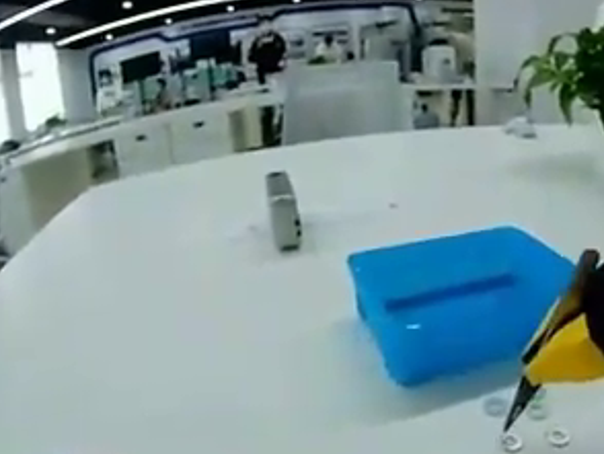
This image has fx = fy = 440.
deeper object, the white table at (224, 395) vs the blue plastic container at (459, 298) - the blue plastic container
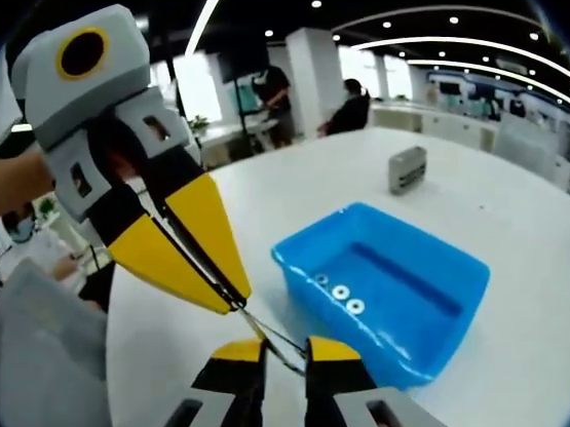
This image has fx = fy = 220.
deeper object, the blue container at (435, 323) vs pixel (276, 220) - pixel (276, 220)
